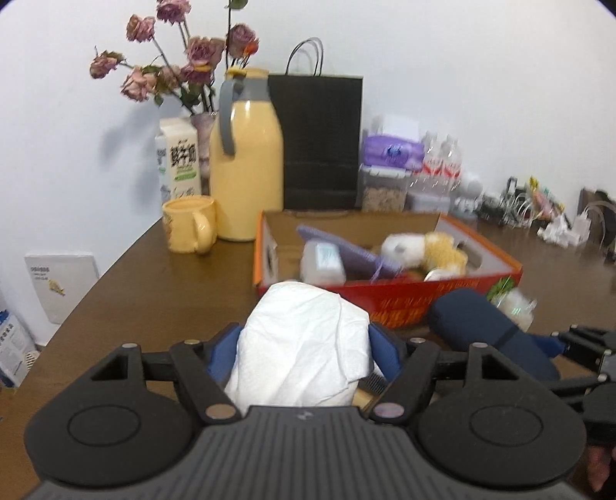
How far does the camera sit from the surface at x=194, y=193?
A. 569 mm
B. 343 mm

A.

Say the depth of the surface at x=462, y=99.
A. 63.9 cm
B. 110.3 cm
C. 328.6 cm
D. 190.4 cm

A.

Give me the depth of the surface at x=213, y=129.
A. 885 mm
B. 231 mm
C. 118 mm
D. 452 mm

D.

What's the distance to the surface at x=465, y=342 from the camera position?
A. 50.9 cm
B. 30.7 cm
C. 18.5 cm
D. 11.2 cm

C.

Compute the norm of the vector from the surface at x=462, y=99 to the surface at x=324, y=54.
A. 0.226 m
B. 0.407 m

B.

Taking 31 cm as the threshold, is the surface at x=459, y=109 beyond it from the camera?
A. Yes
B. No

A.

